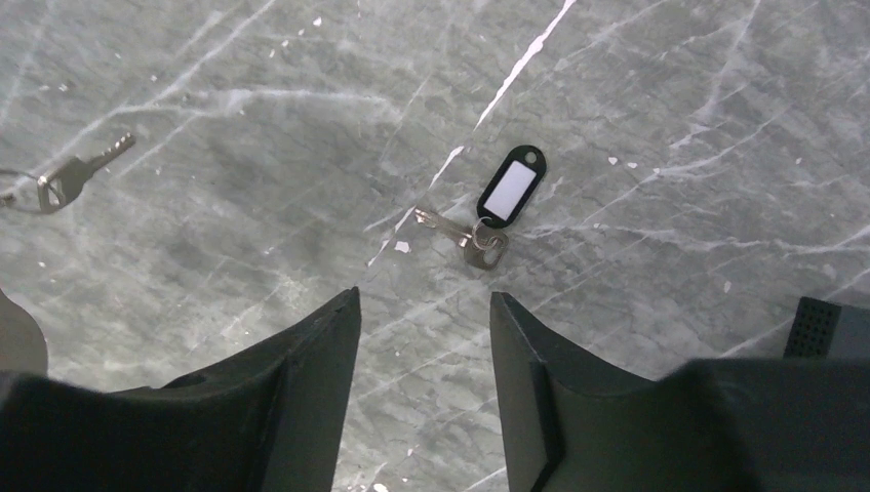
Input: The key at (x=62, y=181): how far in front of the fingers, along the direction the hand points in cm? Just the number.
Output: 10.4
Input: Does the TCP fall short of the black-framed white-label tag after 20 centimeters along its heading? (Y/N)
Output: N
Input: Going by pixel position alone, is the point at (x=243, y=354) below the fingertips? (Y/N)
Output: Y
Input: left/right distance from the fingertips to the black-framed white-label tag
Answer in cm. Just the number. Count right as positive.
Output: 4.6
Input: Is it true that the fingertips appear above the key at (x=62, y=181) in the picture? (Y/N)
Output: N
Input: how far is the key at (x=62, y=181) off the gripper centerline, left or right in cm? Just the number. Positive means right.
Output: -21.0
